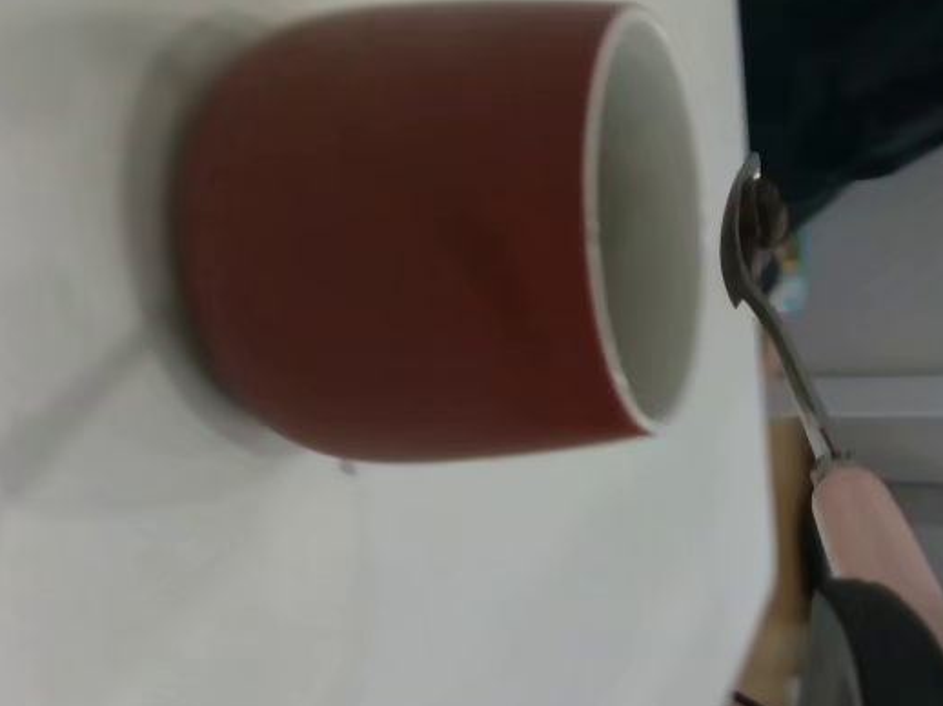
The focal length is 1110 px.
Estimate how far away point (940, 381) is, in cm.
161.3
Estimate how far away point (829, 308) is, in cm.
162.3
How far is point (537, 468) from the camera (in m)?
0.395
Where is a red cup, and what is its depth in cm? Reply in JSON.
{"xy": [401, 233], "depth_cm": 18.8}
